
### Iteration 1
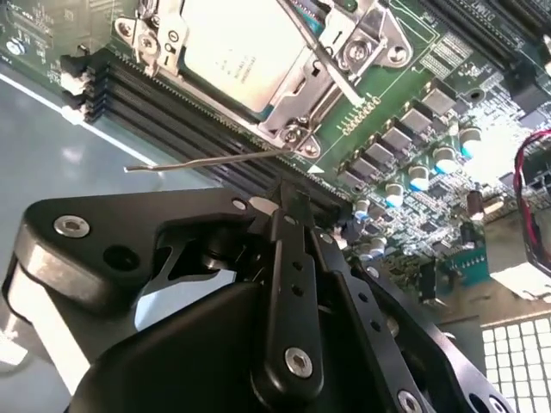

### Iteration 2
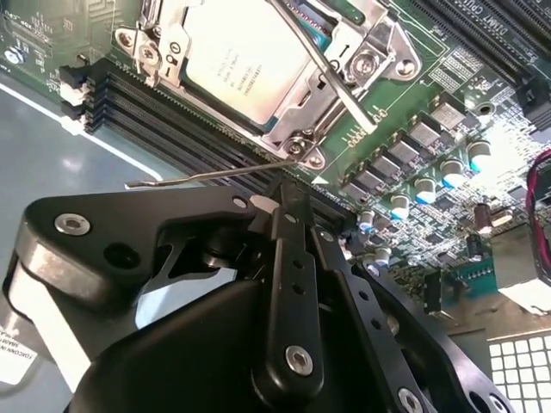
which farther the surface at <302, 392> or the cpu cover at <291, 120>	The cpu cover at <291, 120>.
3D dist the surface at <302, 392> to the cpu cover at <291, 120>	0.103m.
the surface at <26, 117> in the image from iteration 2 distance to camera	0.170m.
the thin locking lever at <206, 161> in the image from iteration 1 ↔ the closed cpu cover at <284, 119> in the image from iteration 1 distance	0.056m.
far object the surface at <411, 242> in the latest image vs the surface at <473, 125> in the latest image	The surface at <411, 242> in the latest image.
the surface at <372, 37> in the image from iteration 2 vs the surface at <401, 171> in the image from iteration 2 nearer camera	The surface at <372, 37> in the image from iteration 2.
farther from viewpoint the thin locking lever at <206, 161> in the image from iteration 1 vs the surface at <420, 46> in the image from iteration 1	The thin locking lever at <206, 161> in the image from iteration 1.
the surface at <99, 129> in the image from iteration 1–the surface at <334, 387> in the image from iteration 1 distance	0.177m.
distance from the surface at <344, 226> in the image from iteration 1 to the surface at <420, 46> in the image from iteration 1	0.089m.
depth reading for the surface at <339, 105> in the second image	0.128m.
